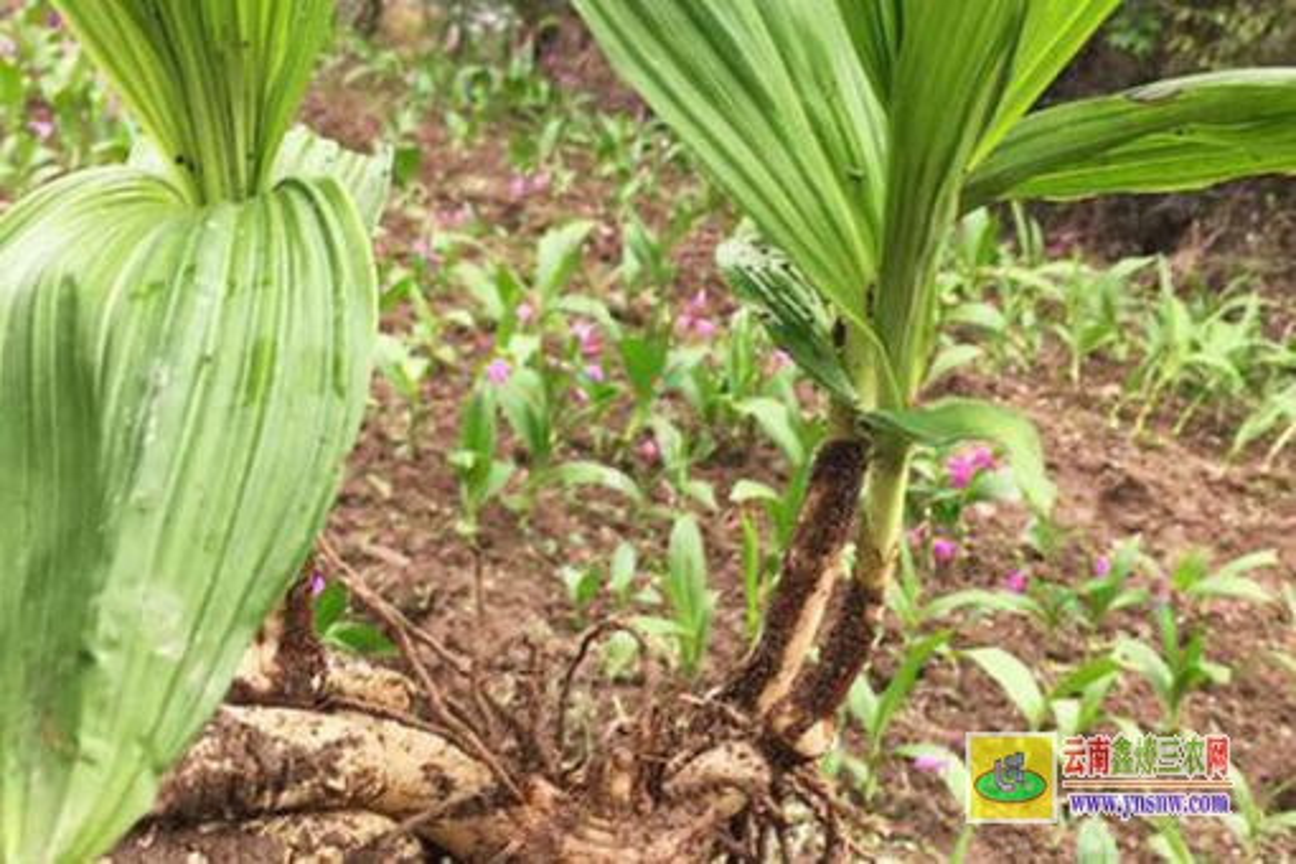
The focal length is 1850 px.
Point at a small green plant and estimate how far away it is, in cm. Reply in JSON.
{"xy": [885, 707], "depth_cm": 95.0}
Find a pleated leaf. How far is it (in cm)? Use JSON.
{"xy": [786, 311], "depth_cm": 70.6}
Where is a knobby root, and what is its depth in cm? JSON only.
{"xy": [804, 578], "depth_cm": 72.9}
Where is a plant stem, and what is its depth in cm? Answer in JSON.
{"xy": [852, 608], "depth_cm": 73.3}
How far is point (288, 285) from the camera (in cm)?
60.4
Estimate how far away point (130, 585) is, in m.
0.54
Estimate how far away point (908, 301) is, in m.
0.68
